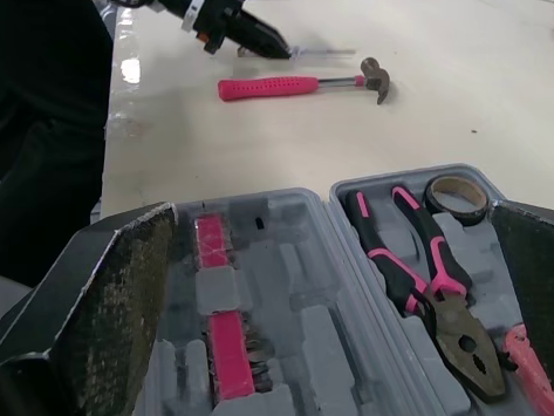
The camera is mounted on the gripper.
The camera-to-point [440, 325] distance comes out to 23.5 cm.
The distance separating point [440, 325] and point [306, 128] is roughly 22.9 cm.
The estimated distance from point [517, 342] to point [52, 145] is 84.5 cm.
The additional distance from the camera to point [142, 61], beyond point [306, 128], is 11.1 cm.
